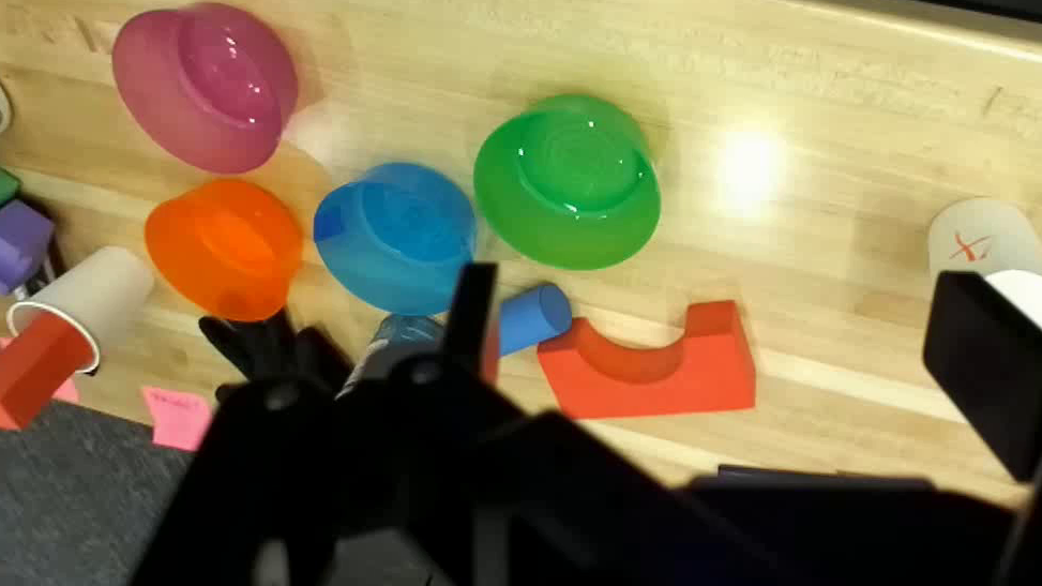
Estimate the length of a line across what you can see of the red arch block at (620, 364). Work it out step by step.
Actual span ≈ 15.7 cm
Opposite edges: (545, 372), (749, 353)
Apparent span = sqrt((749 - 545)^2 + (372 - 353)^2) = 205 px
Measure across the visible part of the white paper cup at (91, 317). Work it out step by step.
Actual span ≈ 7.1 cm
Opposite edges: (64, 274), (110, 346)
Apparent span = sqrt((110 - 64)^2 + (346 - 274)^2) = 85 px
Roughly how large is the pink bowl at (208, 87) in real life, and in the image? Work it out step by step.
Actual span ≈ 12.3 cm
Opposite edges: (115, 43), (288, 118)
Apparent span = sqrt((288 - 115)^2 + (118 - 43)^2) = 189 px
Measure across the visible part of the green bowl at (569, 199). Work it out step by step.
Actual span ≈ 11.5 cm
Opposite edges: (481, 211), (649, 161)
Apparent span = sqrt((649 - 481)^2 + (211 - 161)^2) = 175 px
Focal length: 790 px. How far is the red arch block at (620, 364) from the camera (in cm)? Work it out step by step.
Distance from the camera = focal length * actual span / apparent span = 790 * 15.7 / 205 = 60.5 cm
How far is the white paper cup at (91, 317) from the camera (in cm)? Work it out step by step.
Distance from the camera = focal length * actual span / apparent span = 790 * 7.1 / 85 = 66.0 cm
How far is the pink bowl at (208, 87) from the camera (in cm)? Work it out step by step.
Distance from the camera = focal length * actual span / apparent span = 790 * 12.3 / 189 = 51.4 cm
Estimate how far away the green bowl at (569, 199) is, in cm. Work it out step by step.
Distance from the camera = focal length * actual span / apparent span = 790 * 11.5 / 175 = 51.9 cm
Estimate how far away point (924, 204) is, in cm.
48.9
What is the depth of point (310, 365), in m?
0.676
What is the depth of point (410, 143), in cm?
54.8
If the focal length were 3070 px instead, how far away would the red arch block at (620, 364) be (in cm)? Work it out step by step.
Distance from the camera = focal length * actual span / apparent span = 3070 * 15.7 / 205 = 235.1 cm
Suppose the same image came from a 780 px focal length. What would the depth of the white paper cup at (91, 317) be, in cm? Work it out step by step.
Distance from the camera = focal length * actual span / apparent span = 780 * 7.1 / 85 = 65.2 cm
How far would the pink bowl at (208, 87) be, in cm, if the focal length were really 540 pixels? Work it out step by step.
Distance from the camera = focal length * actual span / apparent span = 540 * 12.3 / 189 = 35.1 cm
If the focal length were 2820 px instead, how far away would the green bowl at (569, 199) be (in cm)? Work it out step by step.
Distance from the camera = focal length * actual span / apparent span = 2820 * 11.5 / 175 = 185.3 cm
